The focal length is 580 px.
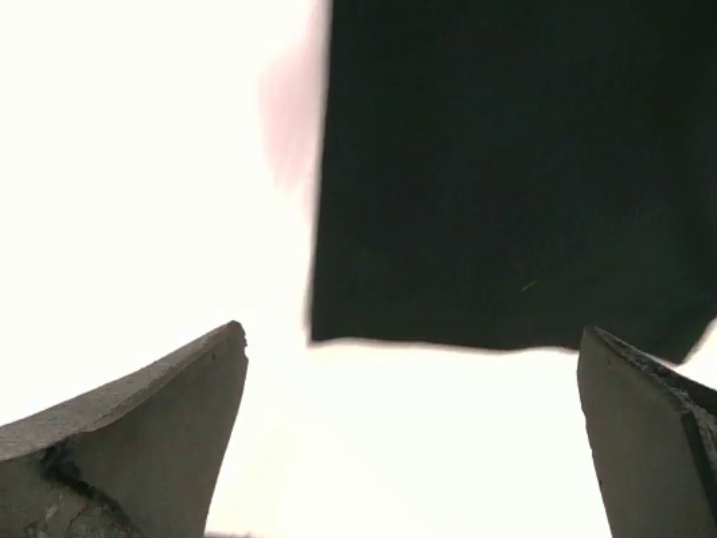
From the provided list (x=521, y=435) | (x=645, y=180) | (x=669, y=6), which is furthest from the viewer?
(x=521, y=435)

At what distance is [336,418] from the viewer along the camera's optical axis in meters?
0.262

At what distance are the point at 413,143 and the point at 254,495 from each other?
0.603ft

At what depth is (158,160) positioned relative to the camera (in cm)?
20.8

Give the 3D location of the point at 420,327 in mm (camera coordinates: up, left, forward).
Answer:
(-24, -26, 240)

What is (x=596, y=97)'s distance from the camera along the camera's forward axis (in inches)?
7.84

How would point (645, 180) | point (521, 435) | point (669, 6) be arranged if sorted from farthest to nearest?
point (521, 435) → point (645, 180) → point (669, 6)

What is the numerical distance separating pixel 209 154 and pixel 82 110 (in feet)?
0.136

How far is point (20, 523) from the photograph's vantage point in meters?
0.067

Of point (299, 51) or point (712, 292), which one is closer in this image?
point (299, 51)

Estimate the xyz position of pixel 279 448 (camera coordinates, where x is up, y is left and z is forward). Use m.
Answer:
(-0.082, 0.035, 0.268)

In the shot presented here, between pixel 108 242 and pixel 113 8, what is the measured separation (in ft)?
0.264

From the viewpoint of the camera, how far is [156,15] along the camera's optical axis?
187 millimetres

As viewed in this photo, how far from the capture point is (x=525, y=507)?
0.968 ft

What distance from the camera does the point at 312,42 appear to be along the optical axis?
0.192 metres

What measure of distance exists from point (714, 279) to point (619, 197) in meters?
0.064

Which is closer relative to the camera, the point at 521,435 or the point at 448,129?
the point at 448,129

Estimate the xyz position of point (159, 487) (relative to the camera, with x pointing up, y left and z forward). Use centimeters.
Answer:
(-3.7, 3.4, 10.2)

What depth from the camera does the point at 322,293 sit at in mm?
232

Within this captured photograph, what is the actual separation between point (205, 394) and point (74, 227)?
0.125 metres

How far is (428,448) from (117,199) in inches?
6.75

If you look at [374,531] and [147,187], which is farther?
[374,531]

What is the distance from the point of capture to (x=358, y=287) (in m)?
0.231
